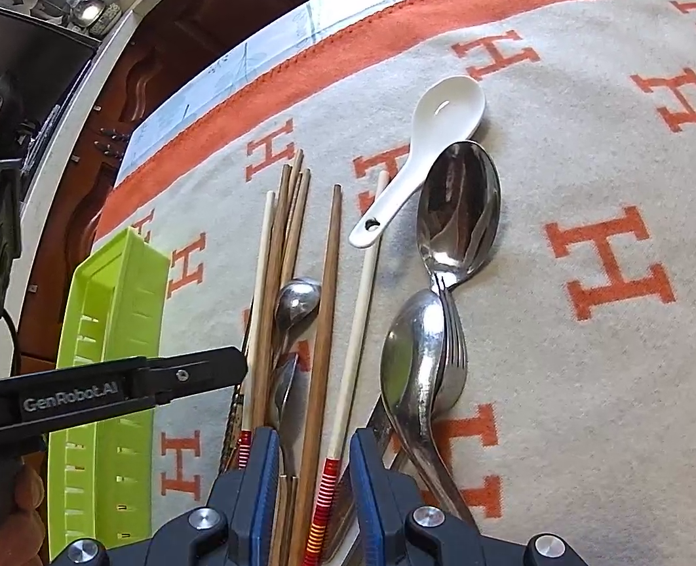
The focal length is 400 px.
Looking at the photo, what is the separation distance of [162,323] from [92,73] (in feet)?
2.066

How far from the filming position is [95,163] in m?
0.580

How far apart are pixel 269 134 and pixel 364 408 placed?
8.83 inches

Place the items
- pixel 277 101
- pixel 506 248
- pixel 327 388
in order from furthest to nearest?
pixel 277 101 > pixel 327 388 > pixel 506 248

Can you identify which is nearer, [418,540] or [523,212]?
[418,540]

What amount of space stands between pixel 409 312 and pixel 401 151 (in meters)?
0.103

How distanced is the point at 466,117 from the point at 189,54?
95.1cm

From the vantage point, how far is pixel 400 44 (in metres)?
0.259

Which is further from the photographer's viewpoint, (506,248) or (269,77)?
(269,77)

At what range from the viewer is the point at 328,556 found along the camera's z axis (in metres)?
0.155

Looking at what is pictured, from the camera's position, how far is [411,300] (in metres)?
0.178

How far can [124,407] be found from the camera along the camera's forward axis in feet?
0.392

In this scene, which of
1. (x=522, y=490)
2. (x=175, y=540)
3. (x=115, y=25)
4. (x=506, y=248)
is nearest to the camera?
(x=175, y=540)

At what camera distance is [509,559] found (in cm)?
6.3

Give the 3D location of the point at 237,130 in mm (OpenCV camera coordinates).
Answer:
(-93, -138, 329)

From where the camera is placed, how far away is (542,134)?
17.8 centimetres

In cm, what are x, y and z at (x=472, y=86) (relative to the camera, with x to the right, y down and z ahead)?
(7.0, -11.1, 19.8)

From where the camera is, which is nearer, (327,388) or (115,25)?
(327,388)

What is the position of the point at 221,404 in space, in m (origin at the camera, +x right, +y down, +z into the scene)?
(-0.076, 0.073, 0.226)

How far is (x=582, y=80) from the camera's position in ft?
0.571

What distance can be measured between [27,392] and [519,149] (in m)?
0.227

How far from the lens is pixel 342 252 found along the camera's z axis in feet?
0.715

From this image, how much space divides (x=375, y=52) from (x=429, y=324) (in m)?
0.227
